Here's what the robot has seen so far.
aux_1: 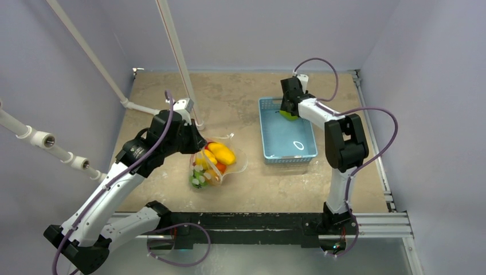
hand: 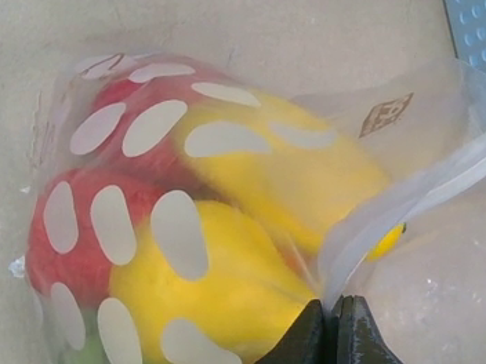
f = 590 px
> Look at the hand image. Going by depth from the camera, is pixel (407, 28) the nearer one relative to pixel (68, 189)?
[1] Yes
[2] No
2
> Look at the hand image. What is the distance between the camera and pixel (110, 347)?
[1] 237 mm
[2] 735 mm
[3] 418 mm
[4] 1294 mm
1
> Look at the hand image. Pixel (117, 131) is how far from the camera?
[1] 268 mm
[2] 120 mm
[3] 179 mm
1
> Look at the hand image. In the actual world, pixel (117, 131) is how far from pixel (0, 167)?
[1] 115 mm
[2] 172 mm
1
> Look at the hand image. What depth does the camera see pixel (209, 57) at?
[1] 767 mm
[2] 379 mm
2
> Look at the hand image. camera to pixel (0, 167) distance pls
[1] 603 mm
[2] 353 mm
2
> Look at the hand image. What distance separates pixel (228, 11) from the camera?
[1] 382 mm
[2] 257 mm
1
